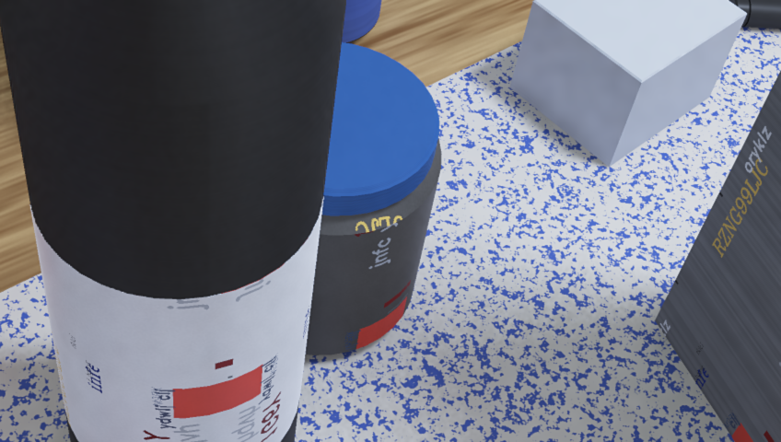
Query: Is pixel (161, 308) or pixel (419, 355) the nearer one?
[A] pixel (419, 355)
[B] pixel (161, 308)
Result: [B]
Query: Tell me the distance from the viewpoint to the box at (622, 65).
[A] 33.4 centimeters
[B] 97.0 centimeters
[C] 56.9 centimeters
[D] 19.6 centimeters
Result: [C]
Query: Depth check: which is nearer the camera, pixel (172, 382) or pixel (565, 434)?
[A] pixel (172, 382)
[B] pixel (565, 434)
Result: [A]
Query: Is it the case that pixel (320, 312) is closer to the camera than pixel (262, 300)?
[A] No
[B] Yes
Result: [A]
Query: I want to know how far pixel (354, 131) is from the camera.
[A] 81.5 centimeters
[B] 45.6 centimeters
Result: [B]
